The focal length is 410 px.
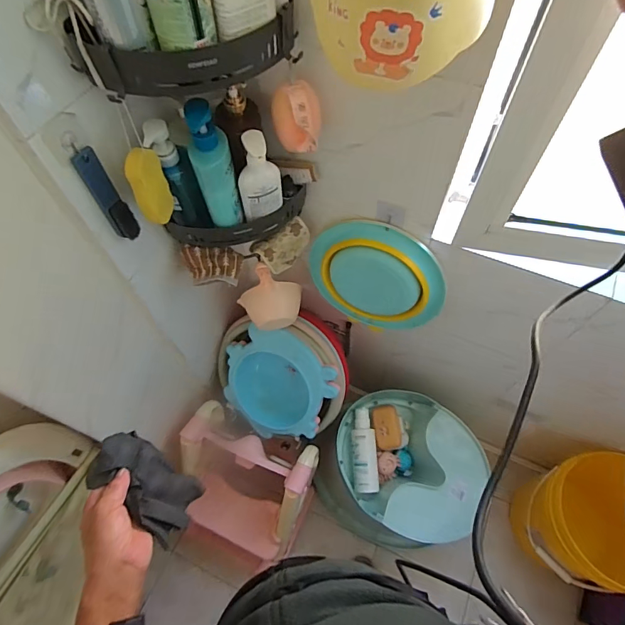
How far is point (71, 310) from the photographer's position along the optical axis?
680 millimetres

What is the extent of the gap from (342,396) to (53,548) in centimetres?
77.5

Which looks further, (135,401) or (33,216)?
(135,401)

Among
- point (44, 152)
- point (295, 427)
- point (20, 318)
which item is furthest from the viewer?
point (295, 427)

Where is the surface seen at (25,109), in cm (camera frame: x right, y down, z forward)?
(-33.6, -23.7, 48.1)

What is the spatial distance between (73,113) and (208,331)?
66.5 cm

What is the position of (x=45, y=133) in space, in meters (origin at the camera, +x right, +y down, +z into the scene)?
(-0.333, -0.224, 0.513)

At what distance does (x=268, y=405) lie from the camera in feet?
3.950

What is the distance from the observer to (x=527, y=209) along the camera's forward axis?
64.8cm

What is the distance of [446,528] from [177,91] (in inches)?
45.50

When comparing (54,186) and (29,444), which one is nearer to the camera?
(54,186)

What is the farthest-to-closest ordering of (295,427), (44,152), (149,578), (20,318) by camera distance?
(149,578), (295,427), (20,318), (44,152)

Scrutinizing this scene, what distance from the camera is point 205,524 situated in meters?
1.225

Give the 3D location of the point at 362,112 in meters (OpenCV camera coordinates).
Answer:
(0.076, -0.304, 0.626)

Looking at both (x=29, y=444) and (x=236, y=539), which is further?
(x=236, y=539)

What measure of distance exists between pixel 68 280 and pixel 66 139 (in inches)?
8.68

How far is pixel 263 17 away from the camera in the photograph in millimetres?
494

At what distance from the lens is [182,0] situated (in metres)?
0.440

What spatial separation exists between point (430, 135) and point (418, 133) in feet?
0.064

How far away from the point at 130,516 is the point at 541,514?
3.743 ft

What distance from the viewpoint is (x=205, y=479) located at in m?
1.261

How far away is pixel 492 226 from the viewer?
0.682 meters

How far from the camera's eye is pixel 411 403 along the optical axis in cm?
126.5
